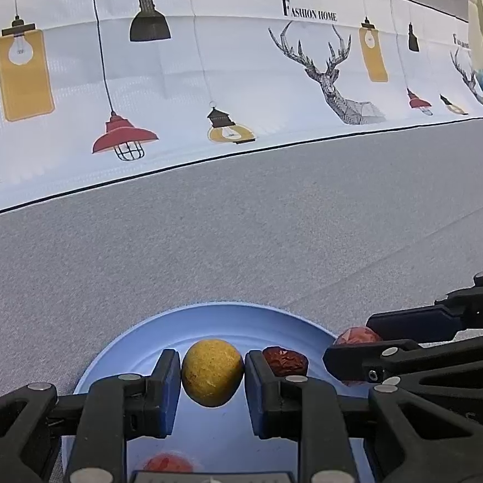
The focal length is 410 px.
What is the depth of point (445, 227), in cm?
43.5
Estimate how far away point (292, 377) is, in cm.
11.3
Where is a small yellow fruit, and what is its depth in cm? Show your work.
Position in the image: (213, 363)
Edge pixels: (192, 399), (229, 343)
Size in pixels = √((229 - 192)² + (399 - 343)²) = 67 px
Actual size ≈ 2.5 cm
Distance from the camera = focal length · actual size / size in pixels = 410 · 2.5 / 67 = 15.3 cm
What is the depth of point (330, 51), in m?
0.63
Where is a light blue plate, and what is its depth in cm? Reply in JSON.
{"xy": [216, 438], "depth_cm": 23.1}
